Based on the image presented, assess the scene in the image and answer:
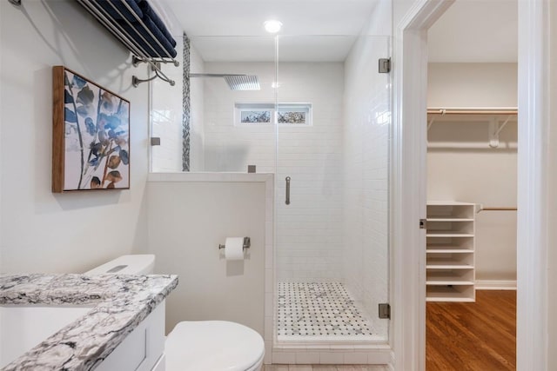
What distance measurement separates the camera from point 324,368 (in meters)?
1.76

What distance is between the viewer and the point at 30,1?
0.95 meters

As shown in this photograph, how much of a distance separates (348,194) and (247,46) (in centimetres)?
151

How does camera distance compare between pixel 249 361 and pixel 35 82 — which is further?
pixel 249 361

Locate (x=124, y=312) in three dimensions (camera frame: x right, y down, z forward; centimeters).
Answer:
(-33, 27, 59)

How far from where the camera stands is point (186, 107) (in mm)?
2232

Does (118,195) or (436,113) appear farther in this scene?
(436,113)

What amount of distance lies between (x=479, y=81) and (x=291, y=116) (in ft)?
7.04

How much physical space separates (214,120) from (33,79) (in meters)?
1.35

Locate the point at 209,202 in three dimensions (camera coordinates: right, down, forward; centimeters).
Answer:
(-44, 11, 181)

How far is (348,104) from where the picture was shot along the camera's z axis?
2.58 metres

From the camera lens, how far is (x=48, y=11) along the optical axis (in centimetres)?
101

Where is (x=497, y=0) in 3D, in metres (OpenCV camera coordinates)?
(1.53, -1.30, 1.97)

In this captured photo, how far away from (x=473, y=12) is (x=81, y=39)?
8.41 ft

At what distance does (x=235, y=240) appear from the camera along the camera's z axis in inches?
67.5

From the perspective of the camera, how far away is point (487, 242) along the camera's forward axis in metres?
3.06

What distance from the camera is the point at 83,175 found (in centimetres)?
118

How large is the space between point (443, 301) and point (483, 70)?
2444 mm

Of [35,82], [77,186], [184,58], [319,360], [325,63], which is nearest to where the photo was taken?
[35,82]

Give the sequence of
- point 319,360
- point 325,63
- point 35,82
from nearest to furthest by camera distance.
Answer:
point 35,82, point 319,360, point 325,63

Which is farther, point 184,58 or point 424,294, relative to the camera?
point 184,58

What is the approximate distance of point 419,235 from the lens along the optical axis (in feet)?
5.17

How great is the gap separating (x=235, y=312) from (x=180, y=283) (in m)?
0.39
